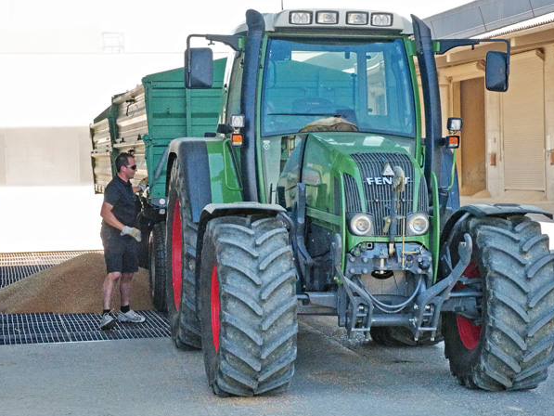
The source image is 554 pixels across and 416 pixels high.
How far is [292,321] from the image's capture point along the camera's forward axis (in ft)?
20.4

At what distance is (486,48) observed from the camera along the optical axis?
33.8m

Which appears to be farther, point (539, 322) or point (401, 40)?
point (401, 40)

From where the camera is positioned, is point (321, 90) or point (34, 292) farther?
point (34, 292)

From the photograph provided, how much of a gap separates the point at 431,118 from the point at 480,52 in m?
28.6

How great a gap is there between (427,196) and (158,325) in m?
3.83

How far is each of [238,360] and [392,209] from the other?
141 centimetres

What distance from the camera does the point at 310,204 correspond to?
23.3 feet

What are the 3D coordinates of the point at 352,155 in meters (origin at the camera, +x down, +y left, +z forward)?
(-0.35, -0.50, 6.63)

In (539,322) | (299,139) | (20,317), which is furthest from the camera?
(20,317)

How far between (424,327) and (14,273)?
8.72 meters

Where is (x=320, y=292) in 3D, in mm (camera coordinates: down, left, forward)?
(575, -295, 6737)

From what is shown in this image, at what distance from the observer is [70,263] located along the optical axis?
39.1 feet

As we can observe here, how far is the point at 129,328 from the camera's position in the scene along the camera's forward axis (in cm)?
944

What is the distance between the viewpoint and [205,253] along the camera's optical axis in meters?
6.84

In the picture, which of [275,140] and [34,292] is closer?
[275,140]

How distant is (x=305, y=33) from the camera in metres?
7.61

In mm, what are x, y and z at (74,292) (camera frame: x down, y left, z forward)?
(931, 2243, 11049)

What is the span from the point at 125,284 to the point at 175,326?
1.51m

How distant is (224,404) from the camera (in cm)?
627

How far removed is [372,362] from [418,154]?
5.38ft

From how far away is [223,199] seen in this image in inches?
319

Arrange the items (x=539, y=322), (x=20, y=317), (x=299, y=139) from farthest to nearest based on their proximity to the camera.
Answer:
(x=20, y=317) → (x=299, y=139) → (x=539, y=322)
